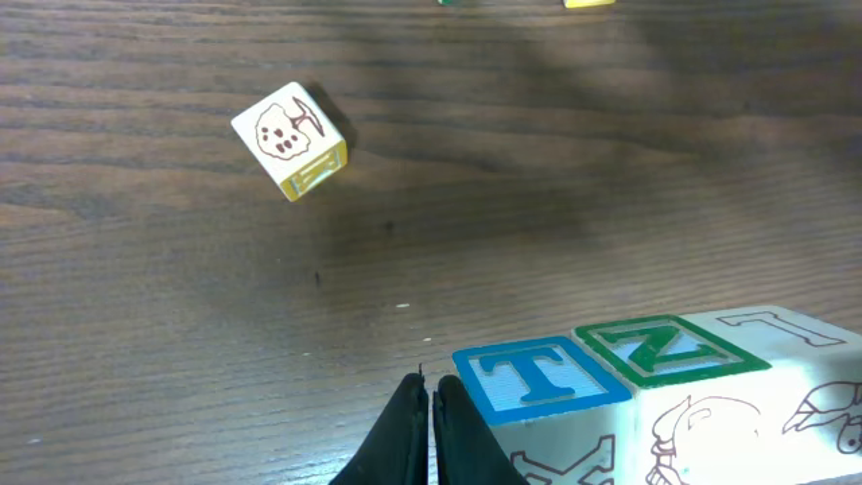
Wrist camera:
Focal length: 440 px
depth at the whitish block at (288, 134): 163 millimetres
the whitish block at (288, 134) grasp width: 30 millimetres
sensor-to-brown drawing at (830, 404) distance: 90 millimetres
Euclidean the brown drawing at (830, 404)–the whitish block at (288, 134): 172 millimetres
